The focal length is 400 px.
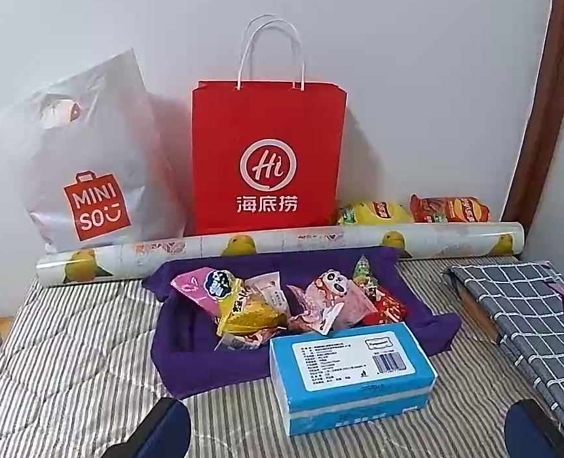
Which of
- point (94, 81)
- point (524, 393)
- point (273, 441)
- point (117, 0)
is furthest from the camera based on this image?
point (117, 0)

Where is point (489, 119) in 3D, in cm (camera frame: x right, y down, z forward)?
(42.5, -24.7, 74.9)

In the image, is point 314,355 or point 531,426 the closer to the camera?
point 531,426

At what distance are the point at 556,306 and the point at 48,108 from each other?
2.661ft

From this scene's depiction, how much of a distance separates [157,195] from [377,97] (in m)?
0.42

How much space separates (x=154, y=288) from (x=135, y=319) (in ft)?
0.19

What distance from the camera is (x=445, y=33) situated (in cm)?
65.0

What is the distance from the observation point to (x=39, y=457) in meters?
0.31

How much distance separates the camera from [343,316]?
47.3 cm

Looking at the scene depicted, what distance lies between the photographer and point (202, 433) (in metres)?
0.36

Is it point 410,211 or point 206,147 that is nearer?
point 206,147

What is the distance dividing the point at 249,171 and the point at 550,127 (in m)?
0.65

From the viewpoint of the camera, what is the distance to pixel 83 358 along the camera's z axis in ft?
1.47

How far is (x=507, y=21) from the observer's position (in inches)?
25.33

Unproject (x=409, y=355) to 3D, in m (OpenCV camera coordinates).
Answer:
(0.132, 0.131, 0.388)

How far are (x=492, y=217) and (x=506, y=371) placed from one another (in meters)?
0.53

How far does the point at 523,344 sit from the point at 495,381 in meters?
0.06

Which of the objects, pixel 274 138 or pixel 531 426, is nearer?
pixel 531 426

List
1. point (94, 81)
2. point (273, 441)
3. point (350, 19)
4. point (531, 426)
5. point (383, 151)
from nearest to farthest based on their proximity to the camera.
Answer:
1. point (531, 426)
2. point (273, 441)
3. point (94, 81)
4. point (350, 19)
5. point (383, 151)

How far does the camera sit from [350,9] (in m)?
0.61

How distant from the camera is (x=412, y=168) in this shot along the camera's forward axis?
0.78m

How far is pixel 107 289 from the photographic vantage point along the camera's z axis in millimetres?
574

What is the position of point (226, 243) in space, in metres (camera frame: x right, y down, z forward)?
(-0.083, 0.020, 0.599)
